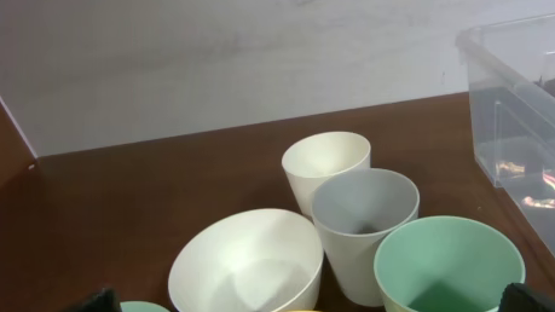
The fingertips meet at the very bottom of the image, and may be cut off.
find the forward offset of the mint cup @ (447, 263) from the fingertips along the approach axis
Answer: About 131 mm.
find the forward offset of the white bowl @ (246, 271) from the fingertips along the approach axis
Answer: About 203 mm.
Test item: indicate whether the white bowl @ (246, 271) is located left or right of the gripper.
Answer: Left, judging by the image.
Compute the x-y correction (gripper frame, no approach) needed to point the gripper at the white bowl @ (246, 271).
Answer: You'd move 62 mm to the left and 165 mm down.
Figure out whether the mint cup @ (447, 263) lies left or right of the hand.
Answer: Going by the photo, right.
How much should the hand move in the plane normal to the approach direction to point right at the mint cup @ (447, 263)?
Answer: To center the mint cup @ (447, 263) on the tool axis, the gripper moves 86 mm to the right and 96 mm down.
